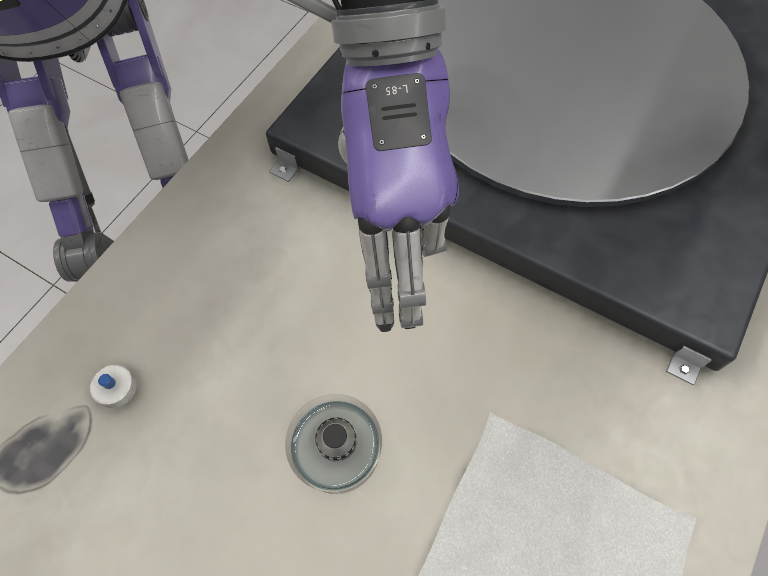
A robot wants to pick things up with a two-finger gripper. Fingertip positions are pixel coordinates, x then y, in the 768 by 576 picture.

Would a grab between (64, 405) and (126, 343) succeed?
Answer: No

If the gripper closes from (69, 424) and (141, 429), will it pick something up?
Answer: No

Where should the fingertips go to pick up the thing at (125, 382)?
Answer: [[92, 413], [136, 361]]

